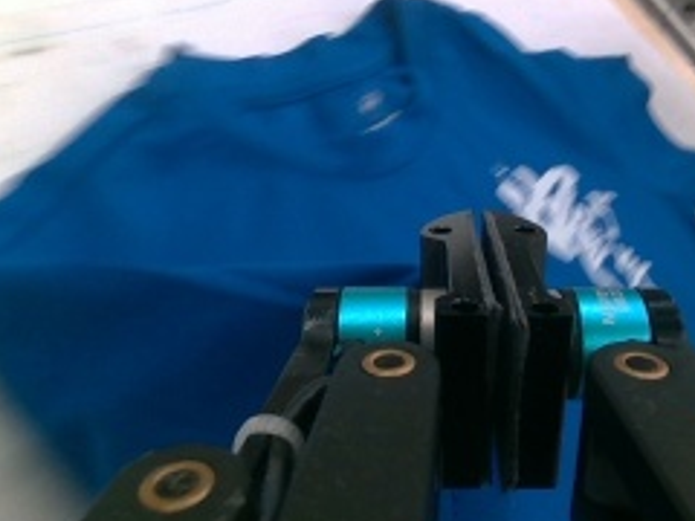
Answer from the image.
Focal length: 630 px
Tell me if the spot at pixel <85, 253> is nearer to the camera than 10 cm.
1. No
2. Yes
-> 1. No
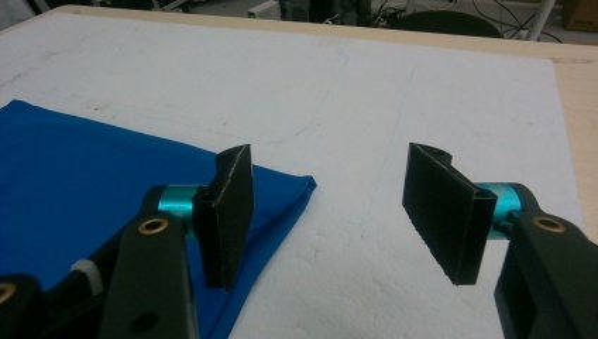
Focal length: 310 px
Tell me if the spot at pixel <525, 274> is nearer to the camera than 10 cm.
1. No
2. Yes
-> 2. Yes
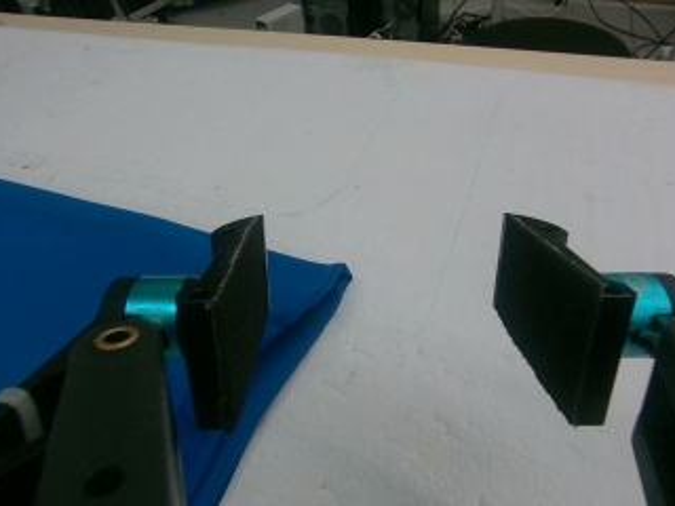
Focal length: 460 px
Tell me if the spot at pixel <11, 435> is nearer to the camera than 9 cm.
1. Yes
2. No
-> 1. Yes
